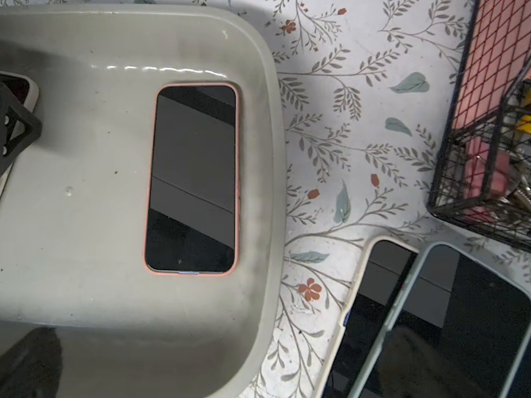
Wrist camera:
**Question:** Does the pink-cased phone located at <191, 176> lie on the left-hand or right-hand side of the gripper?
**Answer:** Left.

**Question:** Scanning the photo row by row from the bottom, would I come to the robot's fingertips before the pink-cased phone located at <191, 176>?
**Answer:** Yes.

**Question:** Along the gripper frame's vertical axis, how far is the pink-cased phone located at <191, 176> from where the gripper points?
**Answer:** 5.6 cm down.

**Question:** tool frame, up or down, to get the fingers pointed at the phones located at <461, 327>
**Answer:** Down.

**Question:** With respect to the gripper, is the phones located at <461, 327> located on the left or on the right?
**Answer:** Right.

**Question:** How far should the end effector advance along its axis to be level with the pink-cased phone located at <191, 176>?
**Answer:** 18.3 cm.

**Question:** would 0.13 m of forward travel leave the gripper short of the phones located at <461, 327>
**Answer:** No.

